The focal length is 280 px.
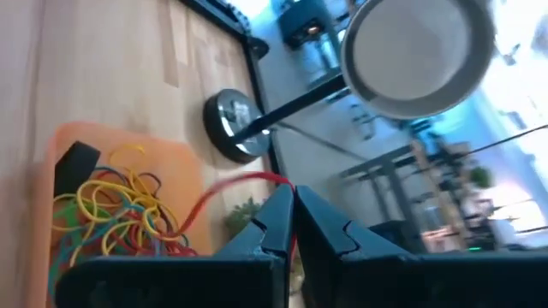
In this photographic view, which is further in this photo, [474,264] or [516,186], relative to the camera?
[516,186]

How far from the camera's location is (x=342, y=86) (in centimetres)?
39.8

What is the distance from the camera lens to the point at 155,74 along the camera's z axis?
385 millimetres

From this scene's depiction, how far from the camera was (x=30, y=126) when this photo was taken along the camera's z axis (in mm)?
242

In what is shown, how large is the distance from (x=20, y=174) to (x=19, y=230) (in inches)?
1.79

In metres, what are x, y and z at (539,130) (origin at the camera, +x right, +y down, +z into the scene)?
(3.011, -0.247, 3.120)

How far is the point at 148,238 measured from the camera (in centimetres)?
23.6

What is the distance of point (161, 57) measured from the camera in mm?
407

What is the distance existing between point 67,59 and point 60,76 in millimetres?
25

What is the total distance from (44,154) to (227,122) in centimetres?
22.6

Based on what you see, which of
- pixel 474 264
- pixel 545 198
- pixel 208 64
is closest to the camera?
pixel 474 264

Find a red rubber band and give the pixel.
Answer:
[202, 201]

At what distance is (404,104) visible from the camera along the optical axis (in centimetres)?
27.5

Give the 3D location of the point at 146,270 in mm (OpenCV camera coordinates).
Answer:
(-15, 14, 34)

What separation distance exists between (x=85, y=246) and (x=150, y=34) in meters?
0.317

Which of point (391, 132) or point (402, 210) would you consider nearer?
point (402, 210)

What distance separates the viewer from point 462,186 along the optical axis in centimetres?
284.5

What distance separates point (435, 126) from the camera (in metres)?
3.703
